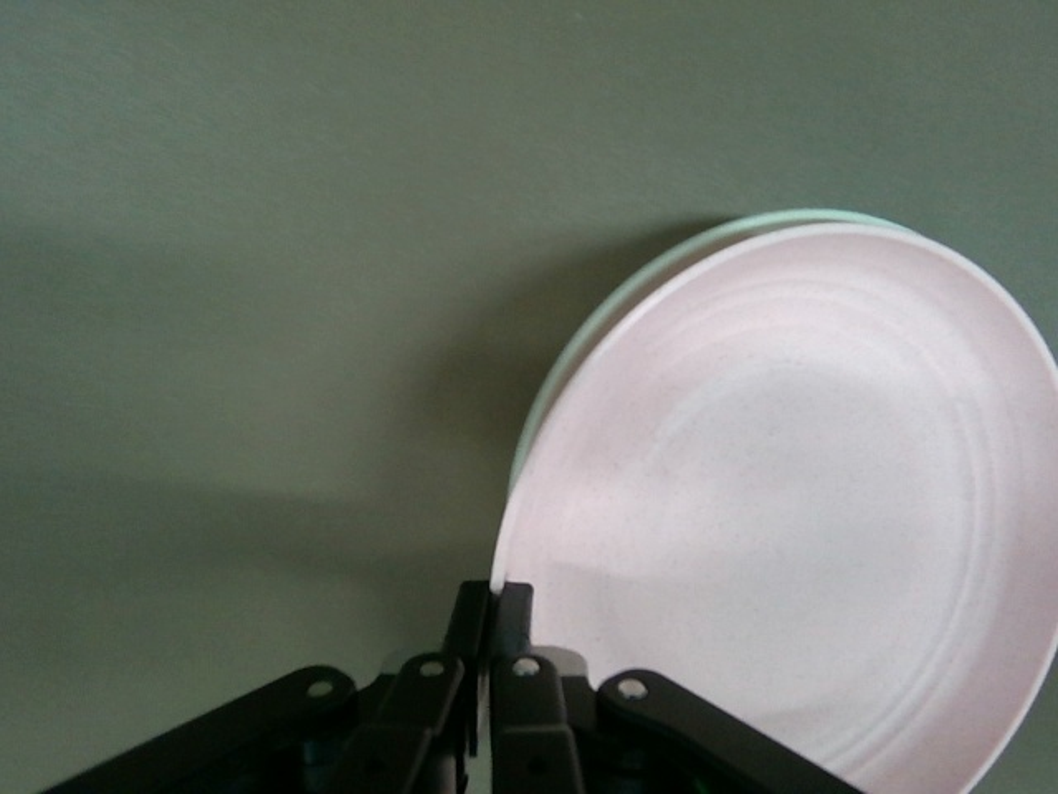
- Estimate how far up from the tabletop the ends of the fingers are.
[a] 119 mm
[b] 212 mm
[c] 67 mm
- c
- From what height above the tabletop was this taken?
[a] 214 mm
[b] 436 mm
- a
